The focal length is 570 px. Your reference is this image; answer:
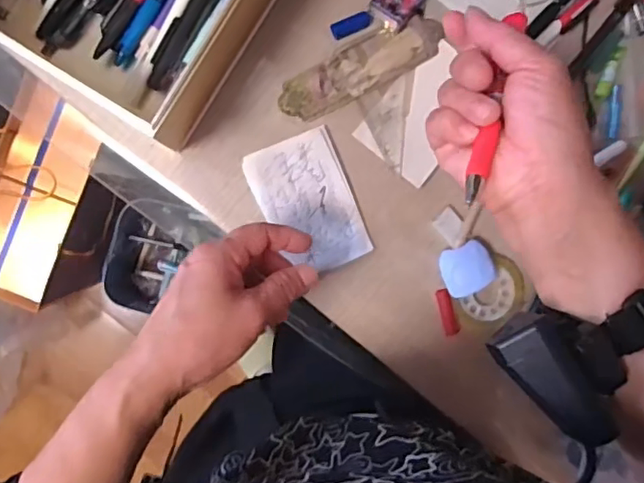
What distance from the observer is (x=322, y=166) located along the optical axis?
0.455 m

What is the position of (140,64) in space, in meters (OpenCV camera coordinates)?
(-0.135, -0.132, 0.427)

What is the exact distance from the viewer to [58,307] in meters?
1.142

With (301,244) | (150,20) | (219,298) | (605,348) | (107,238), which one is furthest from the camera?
(107,238)

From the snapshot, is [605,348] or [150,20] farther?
[150,20]

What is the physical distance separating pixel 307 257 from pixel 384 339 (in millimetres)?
97

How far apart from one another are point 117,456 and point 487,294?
31.2 centimetres

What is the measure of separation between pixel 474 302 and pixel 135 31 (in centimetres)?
34.2

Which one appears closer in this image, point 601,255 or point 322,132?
point 601,255

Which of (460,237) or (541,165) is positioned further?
(460,237)

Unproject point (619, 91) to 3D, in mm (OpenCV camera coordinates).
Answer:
(249, -126, 478)

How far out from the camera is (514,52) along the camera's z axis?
30.8cm

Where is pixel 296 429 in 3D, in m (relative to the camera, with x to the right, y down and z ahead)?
(-0.016, 0.117, 0.355)

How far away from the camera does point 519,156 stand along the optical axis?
0.961 ft

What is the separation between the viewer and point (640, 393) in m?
0.292

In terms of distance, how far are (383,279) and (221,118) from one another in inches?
7.28

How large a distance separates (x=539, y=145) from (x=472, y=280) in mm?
187

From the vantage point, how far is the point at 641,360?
0.953 feet

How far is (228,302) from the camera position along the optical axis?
0.324m

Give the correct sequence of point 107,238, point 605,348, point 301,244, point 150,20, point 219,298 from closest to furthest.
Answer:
point 605,348, point 219,298, point 301,244, point 150,20, point 107,238

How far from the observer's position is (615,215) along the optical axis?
28.8 cm

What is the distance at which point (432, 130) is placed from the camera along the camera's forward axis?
33.3 centimetres

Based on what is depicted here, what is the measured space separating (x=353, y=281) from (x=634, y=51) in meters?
0.304
